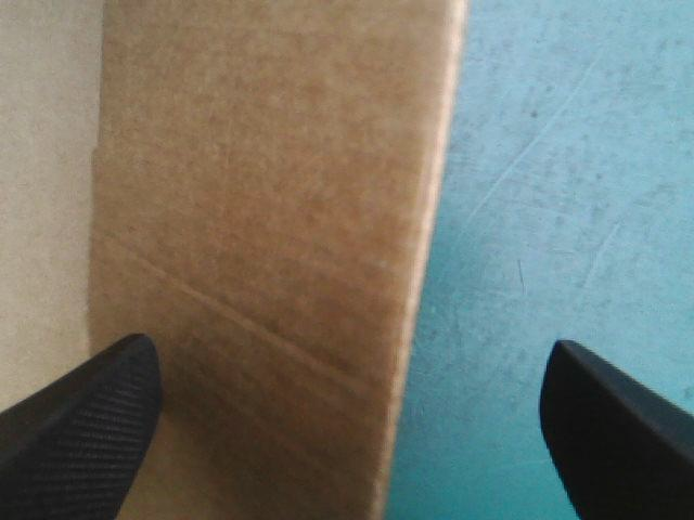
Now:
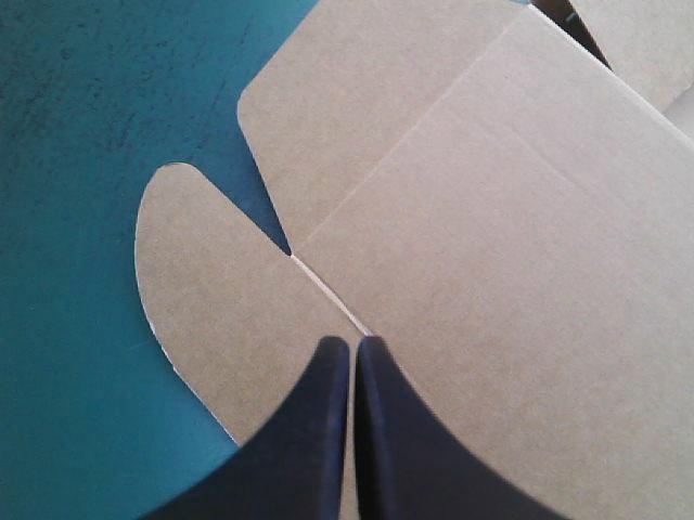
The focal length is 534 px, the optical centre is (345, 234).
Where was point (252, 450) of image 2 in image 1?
on the gripper
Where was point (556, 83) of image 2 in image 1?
out of view
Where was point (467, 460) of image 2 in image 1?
on the gripper
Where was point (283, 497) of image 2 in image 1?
on the gripper
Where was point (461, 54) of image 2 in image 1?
out of view
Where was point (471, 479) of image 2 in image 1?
on the gripper
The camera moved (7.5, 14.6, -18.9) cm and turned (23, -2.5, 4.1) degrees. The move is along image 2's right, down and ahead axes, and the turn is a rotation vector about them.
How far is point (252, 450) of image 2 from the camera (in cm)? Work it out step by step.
In image 1: it moves with the camera, so can't triangulate
Depth ≈ 7.6 cm
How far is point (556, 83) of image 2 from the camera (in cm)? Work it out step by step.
In image 1: out of view, so can't triangulate
Depth ≈ 26.8 cm
